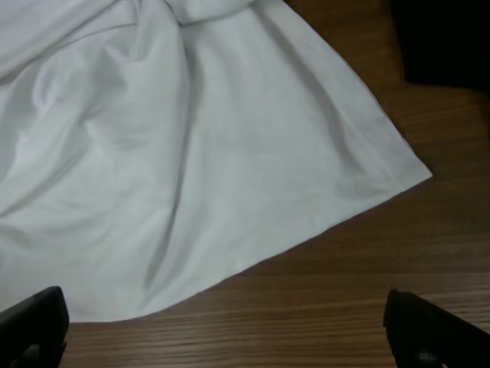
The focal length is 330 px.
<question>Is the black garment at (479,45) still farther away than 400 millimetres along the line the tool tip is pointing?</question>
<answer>No.</answer>
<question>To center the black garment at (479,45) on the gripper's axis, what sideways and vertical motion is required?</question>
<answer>177 millimetres to the right, 63 millimetres up.</answer>
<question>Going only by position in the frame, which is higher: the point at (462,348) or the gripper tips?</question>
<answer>The gripper tips.</answer>
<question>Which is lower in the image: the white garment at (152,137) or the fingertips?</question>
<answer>The fingertips.</answer>
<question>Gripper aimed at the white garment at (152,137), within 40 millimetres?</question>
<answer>No.</answer>
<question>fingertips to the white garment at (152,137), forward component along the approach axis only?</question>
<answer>About 225 millimetres.</answer>
